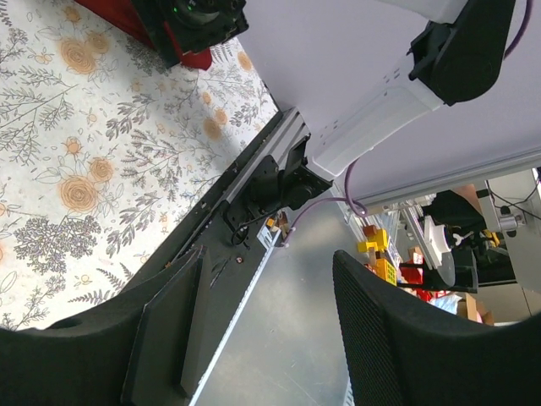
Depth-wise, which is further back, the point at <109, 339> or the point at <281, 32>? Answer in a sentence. In this photo, of the point at <109, 339> and the point at <281, 32>, the more distant one is the point at <281, 32>.
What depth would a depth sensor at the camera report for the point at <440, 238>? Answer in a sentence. The estimated depth of the point at <440, 238> from the camera is 144.3 cm.
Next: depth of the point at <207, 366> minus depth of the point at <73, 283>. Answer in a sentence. Seen from the camera, the point at <207, 366> lies further off than the point at <73, 283> by about 9.8 cm.
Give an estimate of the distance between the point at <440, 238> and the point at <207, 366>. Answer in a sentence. The point at <440, 238> and the point at <207, 366> are 124.4 cm apart.
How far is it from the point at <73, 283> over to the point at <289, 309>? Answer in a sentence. distance from the point at <73, 283> to the point at <289, 309> is roughly 37.3 cm
